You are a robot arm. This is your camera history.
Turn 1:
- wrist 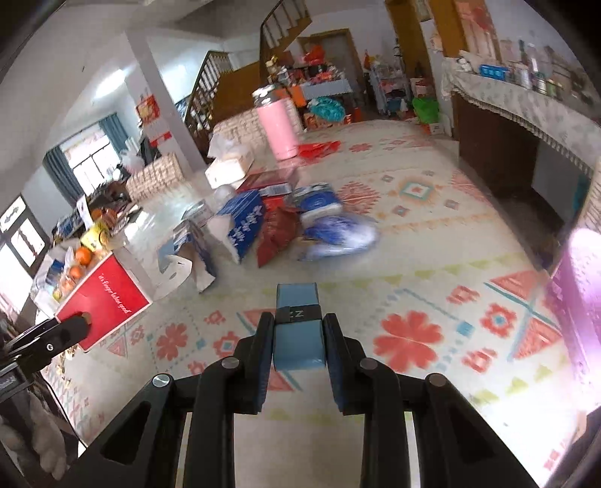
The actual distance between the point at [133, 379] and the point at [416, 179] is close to 47.9 cm.
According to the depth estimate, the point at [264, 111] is 43.3 cm from the camera.
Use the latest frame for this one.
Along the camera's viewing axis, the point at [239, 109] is 309.1 cm out.
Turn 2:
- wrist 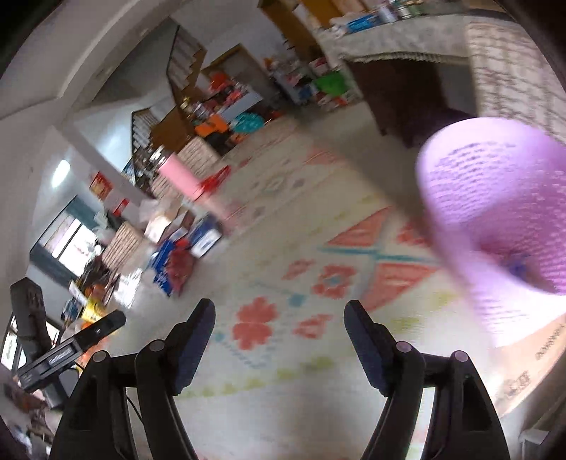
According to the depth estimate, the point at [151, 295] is 40.6 cm from the camera.
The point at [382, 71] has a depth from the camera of 88.8 cm.
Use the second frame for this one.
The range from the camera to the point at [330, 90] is 234.2 cm.
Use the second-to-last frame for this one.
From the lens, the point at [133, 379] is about 20.4 cm away.
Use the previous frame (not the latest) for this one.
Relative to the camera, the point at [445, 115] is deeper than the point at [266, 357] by 187.5 cm.
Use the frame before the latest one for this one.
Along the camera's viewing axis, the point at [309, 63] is 230.0 cm out.
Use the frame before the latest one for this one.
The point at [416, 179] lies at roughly 30.1 cm from the camera.
